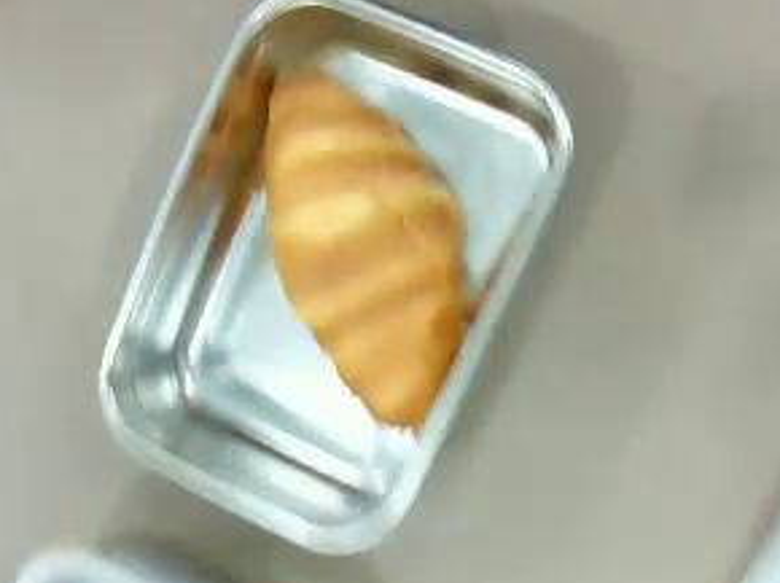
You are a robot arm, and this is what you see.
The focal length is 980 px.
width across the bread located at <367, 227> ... 7.0 centimetres
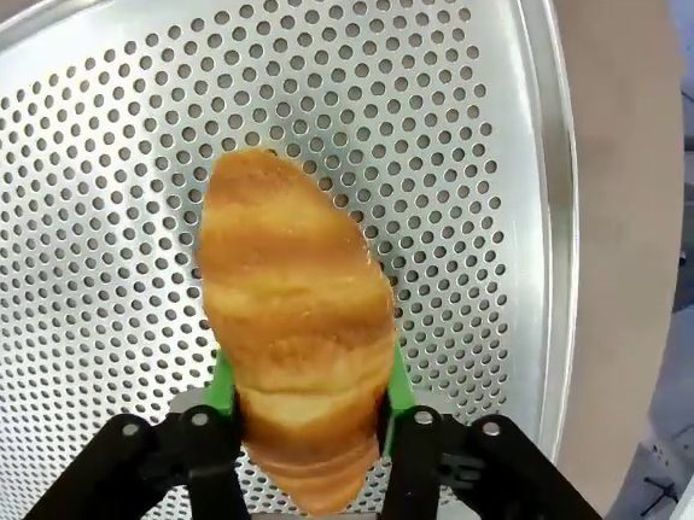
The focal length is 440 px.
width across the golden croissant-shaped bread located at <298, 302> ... 4.8 centimetres
